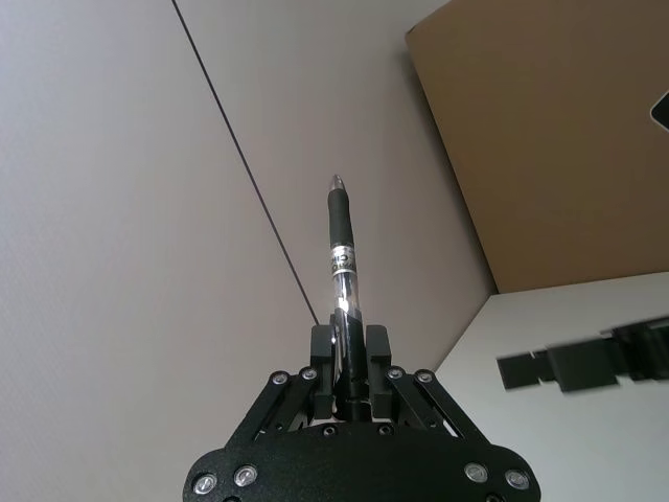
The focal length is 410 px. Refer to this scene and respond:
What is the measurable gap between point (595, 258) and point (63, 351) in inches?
28.37

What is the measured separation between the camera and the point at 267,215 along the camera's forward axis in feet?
1.528

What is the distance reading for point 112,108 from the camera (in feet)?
1.193

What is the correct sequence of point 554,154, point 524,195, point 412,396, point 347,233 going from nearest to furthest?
point 412,396
point 347,233
point 554,154
point 524,195

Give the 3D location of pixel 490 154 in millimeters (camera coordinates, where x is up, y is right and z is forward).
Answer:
(166, 265, 689)

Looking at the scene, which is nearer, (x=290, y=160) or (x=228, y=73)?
(x=228, y=73)

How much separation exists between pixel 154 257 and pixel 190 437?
16.1 centimetres

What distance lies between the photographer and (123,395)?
326 mm

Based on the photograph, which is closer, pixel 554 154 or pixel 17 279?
pixel 17 279

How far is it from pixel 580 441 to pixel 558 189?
1.315ft

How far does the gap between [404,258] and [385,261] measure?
49mm

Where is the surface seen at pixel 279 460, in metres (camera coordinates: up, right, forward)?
(-0.057, -0.015, 0.113)

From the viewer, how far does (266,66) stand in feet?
1.663

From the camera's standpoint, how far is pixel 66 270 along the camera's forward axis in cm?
31.5

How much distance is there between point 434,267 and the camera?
69.5 centimetres

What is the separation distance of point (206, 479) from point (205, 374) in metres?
0.288

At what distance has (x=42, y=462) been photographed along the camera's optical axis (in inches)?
11.11

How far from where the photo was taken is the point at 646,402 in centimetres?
40.1

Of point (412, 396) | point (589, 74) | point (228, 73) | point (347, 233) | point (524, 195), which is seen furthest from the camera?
point (524, 195)

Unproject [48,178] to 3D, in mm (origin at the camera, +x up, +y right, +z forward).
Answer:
(58, -222, 318)

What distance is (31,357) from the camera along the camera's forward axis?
0.949ft

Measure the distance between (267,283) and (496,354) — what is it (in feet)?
1.181

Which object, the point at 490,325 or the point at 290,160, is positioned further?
the point at 490,325
